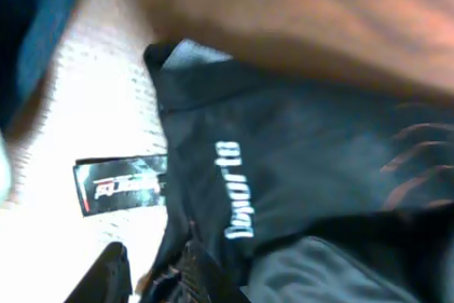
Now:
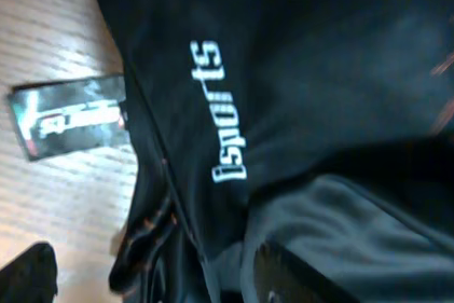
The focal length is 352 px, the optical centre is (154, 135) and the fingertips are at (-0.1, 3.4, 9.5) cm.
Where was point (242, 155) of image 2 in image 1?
[251, 220]
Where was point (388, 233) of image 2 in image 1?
[357, 283]
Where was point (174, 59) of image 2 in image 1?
[206, 152]
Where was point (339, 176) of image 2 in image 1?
[319, 238]
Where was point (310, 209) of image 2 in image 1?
[298, 262]
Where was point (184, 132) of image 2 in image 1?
[210, 202]
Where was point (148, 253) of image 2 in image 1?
[171, 293]
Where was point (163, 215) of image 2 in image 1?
[185, 262]
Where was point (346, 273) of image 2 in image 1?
out of view
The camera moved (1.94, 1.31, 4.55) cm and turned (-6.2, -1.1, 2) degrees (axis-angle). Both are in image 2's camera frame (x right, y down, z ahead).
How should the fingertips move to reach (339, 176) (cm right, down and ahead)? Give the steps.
Match in image 1: (319, 238)
Lens distortion: small, but the parallax is too slight for a reliable depth
Estimated depth ≈ 13.8 cm
Right of the camera = (x - centre x) · depth / focal length = (339 - 154) · 13.8 / 352 = 7.3 cm
Down from the camera = (y - centre y) · depth / focal length = (176 - 135) · 13.8 / 352 = 1.6 cm
Offset = (right, down, depth) - fingertips = (7.3, 1.6, 13.8) - (-0.1, 3.4, 9.5) = (7.4, -1.8, 4.3) cm
Would the fingertips close on that exact spot? no
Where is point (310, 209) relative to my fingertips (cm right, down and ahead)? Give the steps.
Match in image 1: (298, 262)
Lens distortion: small
With the camera's turn undone = (298, 262) rotated by (6.2, 1.1, -2) degrees = (305, 216)
Shift in y = 216 - 209 = 7 px, too small to triangulate
Estimated depth ≈ 14.2 cm
Right of the camera = (x - centre x) · depth / focal length = (310 - 154) · 14.2 / 352 = 6.3 cm
Down from the camera = (y - centre y) · depth / focal length = (209 - 135) · 14.2 / 352 = 3.0 cm
Offset = (right, down, depth) - fingertips = (6.3, 3.0, 14.2) - (-0.1, 3.4, 9.5) = (6.4, -0.4, 4.7) cm
Would the fingertips close on that exact spot? no
